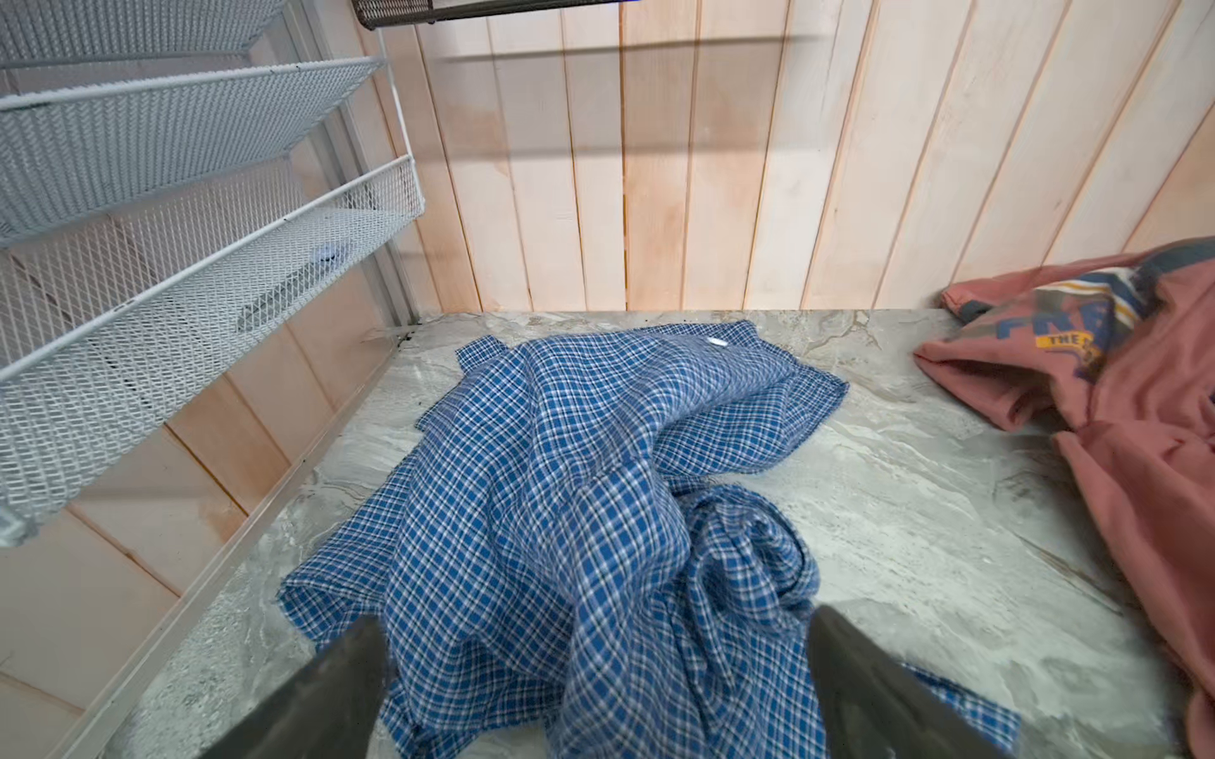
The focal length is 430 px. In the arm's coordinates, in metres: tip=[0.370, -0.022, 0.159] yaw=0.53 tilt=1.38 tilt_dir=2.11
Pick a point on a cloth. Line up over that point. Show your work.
Cloth: pixel (1086, 338)
Going straight down, the gripper lands at: (606, 716)
Offset right in the picture ≈ 0.309 m
Offset up in the picture ≈ 0.184 m
Picture right, in the arm's axes = (cos(yaw), sin(yaw)) = (cos(0.53), sin(0.53)) = (0.863, 0.506)
Picture up, in the arm's axes = (-sin(yaw), cos(yaw)) = (-0.506, 0.863)
Move = offset right · picture right + offset up · picture up = 0.309 · (0.863, 0.506) + 0.184 · (-0.506, 0.863) = (0.174, 0.315) m
New position = tip + move = (0.370, -0.022) + (0.174, 0.315) = (0.544, 0.293) m
Distance to move = √(0.174² + 0.315²) = 0.360 m
Already lined up (within 0.02 m)? 0.360 ≥ 0.02, so no
